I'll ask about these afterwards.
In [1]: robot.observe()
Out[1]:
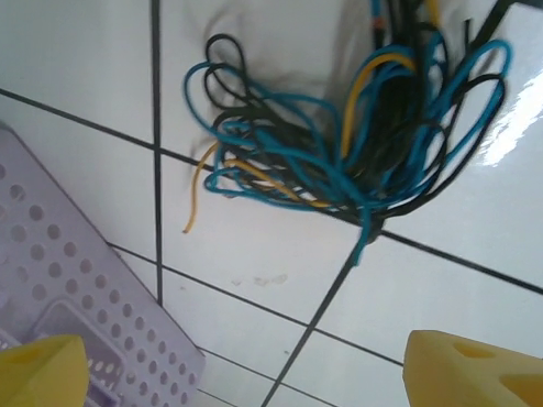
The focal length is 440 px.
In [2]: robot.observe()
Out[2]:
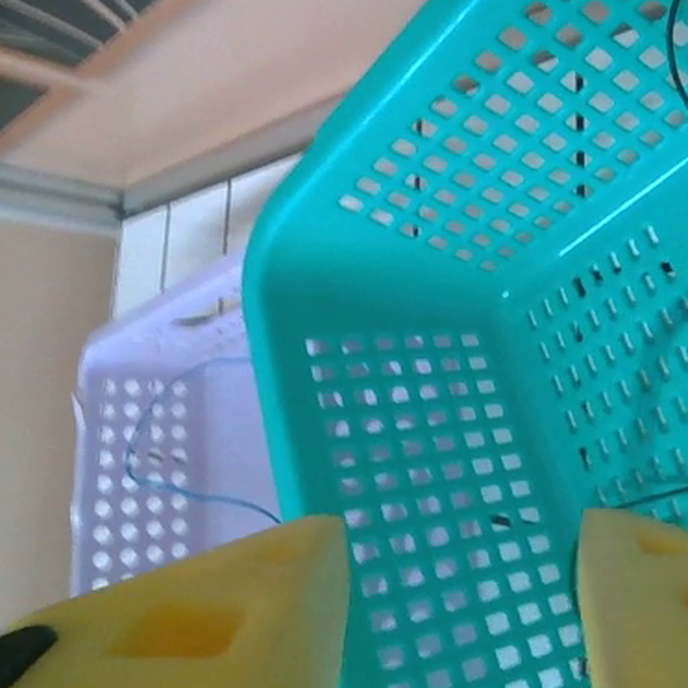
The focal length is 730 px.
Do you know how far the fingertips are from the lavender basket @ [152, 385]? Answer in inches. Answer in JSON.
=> {"answer_in": 16.9}
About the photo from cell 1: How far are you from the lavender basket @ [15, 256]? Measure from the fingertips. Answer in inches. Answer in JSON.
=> {"answer_in": 6.6}
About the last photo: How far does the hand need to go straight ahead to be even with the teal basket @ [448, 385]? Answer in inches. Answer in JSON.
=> {"answer_in": 6.6}
